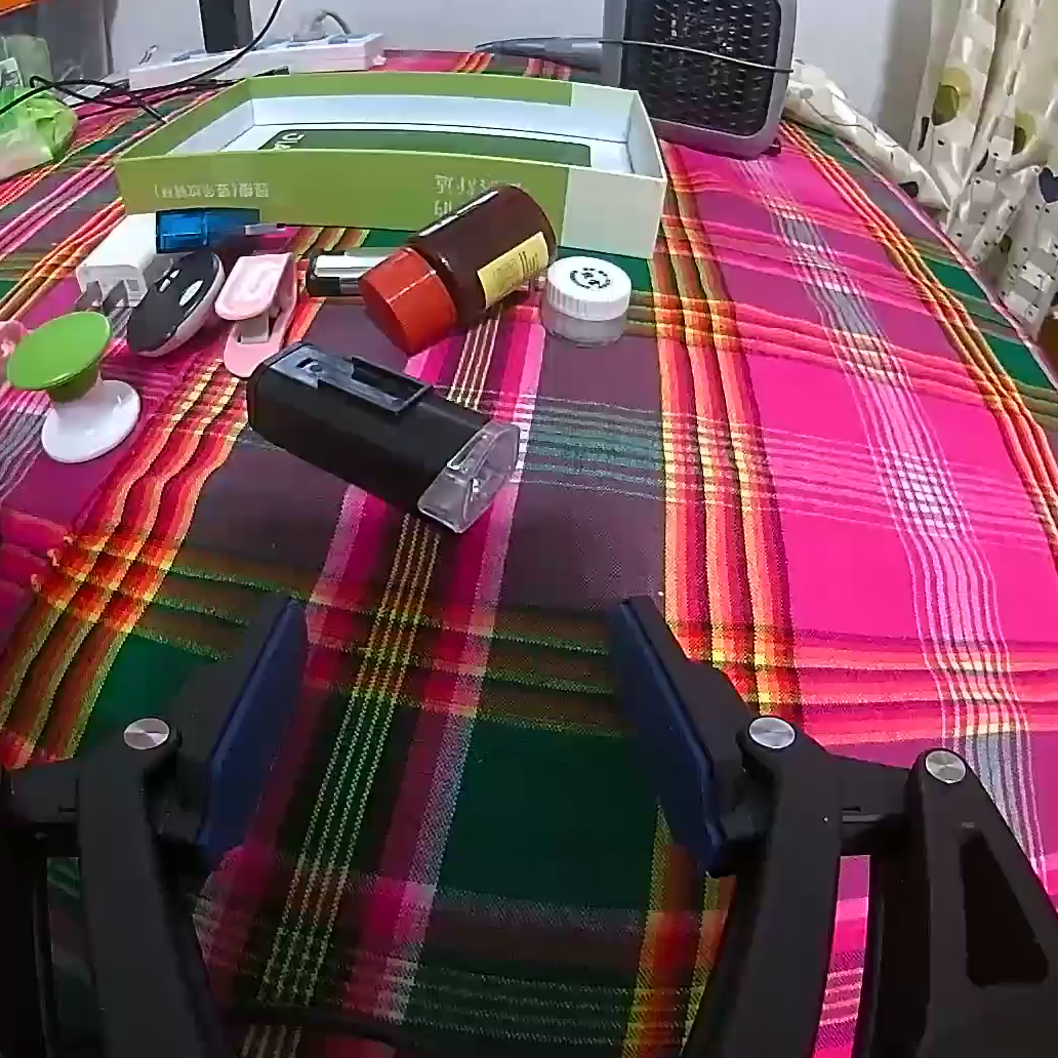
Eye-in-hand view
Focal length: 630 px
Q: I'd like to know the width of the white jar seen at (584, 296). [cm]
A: 2.7 cm
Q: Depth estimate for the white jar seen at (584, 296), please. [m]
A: 0.180 m
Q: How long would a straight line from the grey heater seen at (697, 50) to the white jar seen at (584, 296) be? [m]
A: 0.239 m
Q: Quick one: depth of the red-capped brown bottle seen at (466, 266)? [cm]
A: 17.2 cm
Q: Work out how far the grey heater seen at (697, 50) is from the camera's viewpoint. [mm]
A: 291 mm
